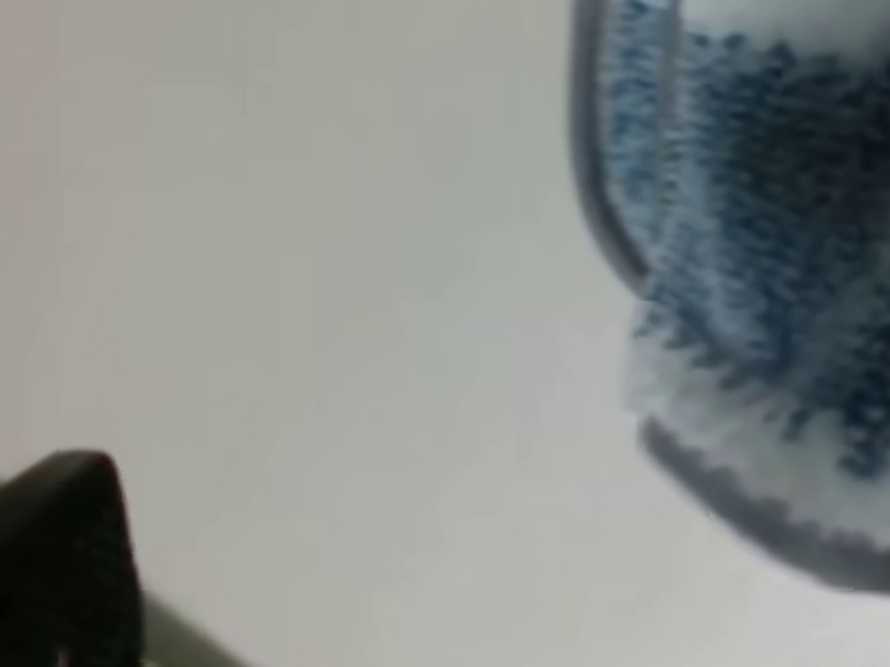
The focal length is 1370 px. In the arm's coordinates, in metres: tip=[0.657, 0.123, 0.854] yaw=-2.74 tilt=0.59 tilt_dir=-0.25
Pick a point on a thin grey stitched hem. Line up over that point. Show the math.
Thin grey stitched hem: at (845, 564)
Where the gripper would land: (783, 475)
Offset right in the image ~ 0.007 m
Offset up in the image ~ -0.009 m
Image right, in the arm's axes = (cos(yaw), sin(yaw)) = (cos(-2.74), sin(-2.74)) = (-0.920, -0.391)
Image up, in the arm's axes = (-sin(yaw), cos(yaw)) = (0.391, -0.920)
Move = offset right * image right + offset up * image up = 0.007 * (-0.920, -0.391) + (-0.009) * (0.391, -0.920) = (-0.010, 0.006) m
Goal = tip + move = (0.657, 0.123) + (-0.010, 0.006) = (0.647, 0.129) m
Length of the move = sqrt((-0.010)**2 + 0.006**2) = 0.012 m
Lined up before the move (within 0.02 m)? 0.012 < 0.02, so yes
